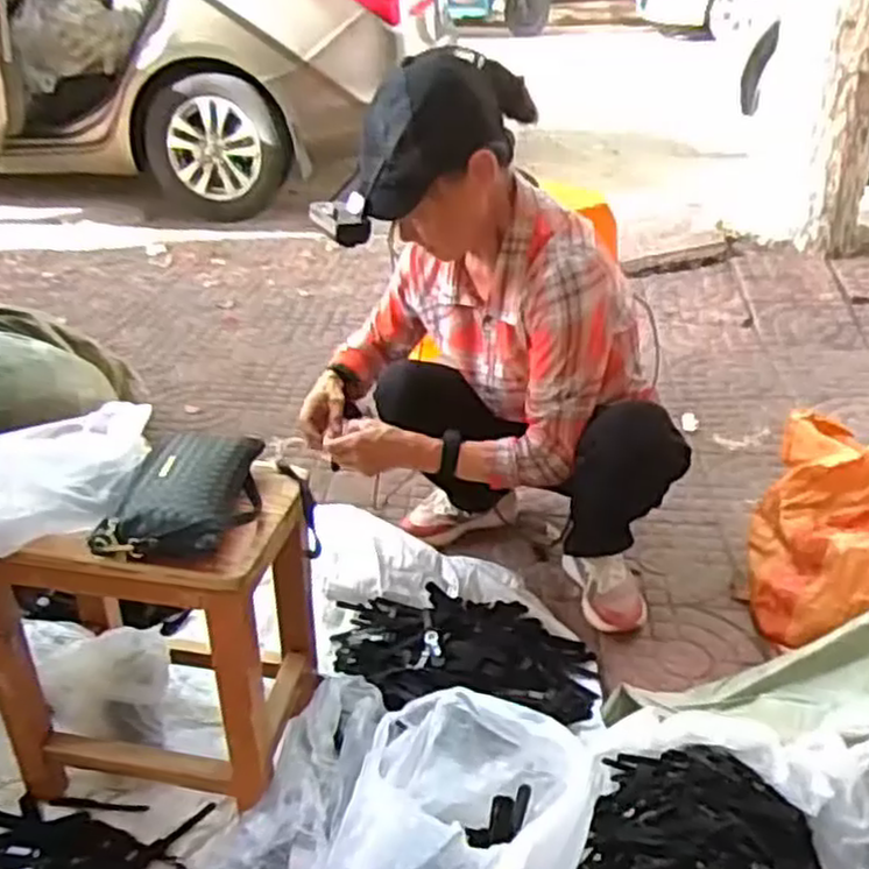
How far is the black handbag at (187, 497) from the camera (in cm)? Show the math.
Edge pixels: (91, 550), (262, 442)
Physical span ≈ 20.4 cm
Span in pixels = √((262 - 91)² + (550 - 442)²) = 202 px
Focal length ≈ 850 px
Distance = focal length × physical span / span in pixels = 850 × 20.4 / 202 = 85.8 cm
